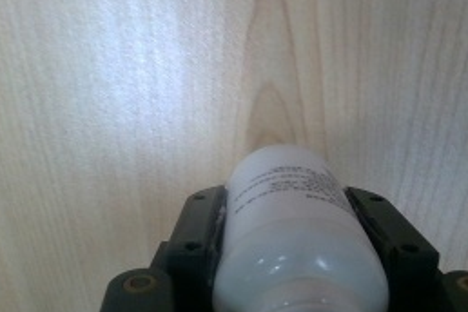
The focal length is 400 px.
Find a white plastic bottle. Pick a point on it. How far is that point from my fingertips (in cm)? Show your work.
Where the fingertips would meet: at (275, 225), depth ≈ 11.2 cm
White plastic bottle: at (300, 291), depth ≈ 6.5 cm
Forward = object depth − fingertip depth = 6.5 − 11.2 = -4.7 cm
Right of the fingertips ≈ 0.0 cm
Down from the fingertips ≈ 0.8 cm
Straight-line distance = √(forward² + right² + down²) = √((-4.7)² + 0.0² + 0.8²) = 4.8 cm
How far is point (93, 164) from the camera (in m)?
0.138
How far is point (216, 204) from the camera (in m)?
0.096
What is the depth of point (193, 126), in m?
0.130
